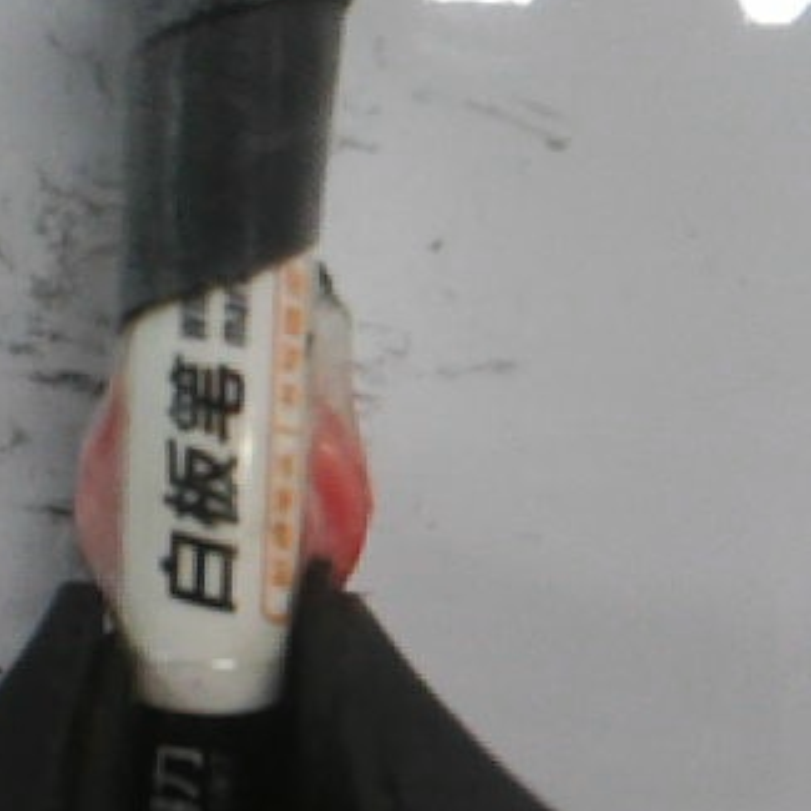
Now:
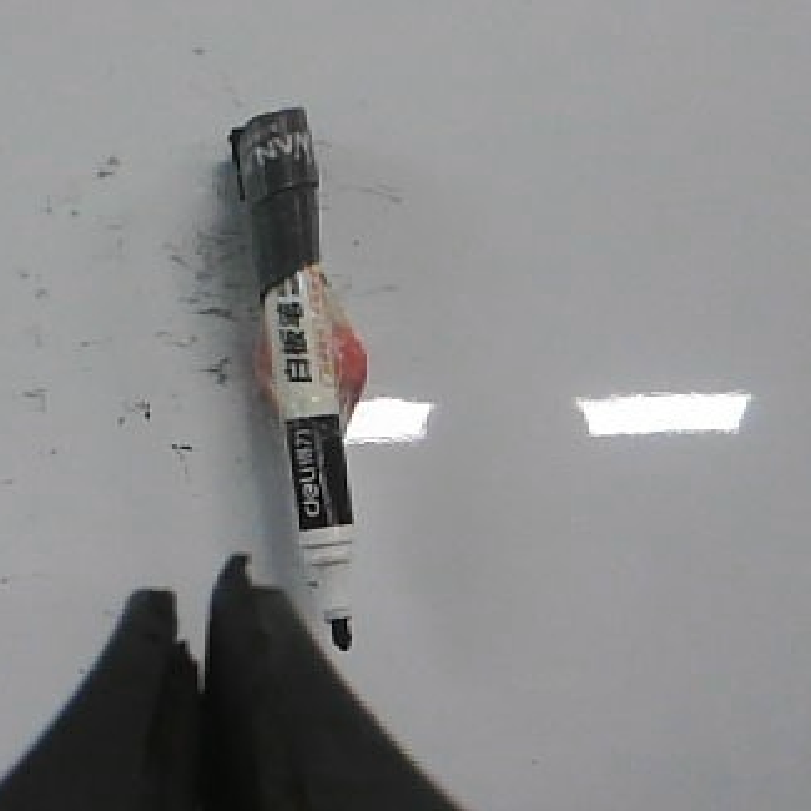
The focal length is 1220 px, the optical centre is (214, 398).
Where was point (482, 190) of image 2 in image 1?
[778, 148]
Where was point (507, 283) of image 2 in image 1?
[783, 385]
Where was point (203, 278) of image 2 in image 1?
[48, 295]
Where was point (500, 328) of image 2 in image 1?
[739, 485]
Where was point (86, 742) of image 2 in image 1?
on the gripper
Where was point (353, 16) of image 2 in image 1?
out of view
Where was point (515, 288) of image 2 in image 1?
[798, 398]
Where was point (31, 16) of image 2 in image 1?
out of view
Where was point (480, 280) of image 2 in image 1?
[718, 372]
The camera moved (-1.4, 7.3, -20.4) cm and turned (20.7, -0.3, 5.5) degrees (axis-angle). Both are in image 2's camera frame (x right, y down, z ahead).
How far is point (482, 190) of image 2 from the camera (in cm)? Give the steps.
Match in image 1: (778, 148)
Lens distortion: small
Without the rotation = (778, 148) rotated by (-20.7, 0.3, -5.5) degrees = (772, 540)
Shift in y = 540 − 190 = 350 px
Pixels from centre = 540 − 398 = 142 px
Depth = (focal length × move down − pixels from centre × move ahead) ÷ shift = (1220 × 7.3 − 142 × (-20.4)) ÷ 350 = (8906 − (-2896.8)) ÷ 350 = 11802.8 ÷ 350 = 33.7 cm
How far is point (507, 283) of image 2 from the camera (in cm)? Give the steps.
Match in image 1: (783, 385)
Lens distortion: small
Without the rotation = (783, 385) rotated by (-20.7, 0.3, -5.5) degrees = (841, 784)
Shift in y = 784 − 283 = 501 px
Pixels from centre = 784 − 398 = 386 px
Depth = (focal length × move down − pixels from centre × move ahead) ÷ shift = (1220 × 7.3 − 386 × (-20.4)) ÷ 501 = (8906 − (-7874.4)) ÷ 501 = 16780.4 ÷ 501 = 33.5 cm
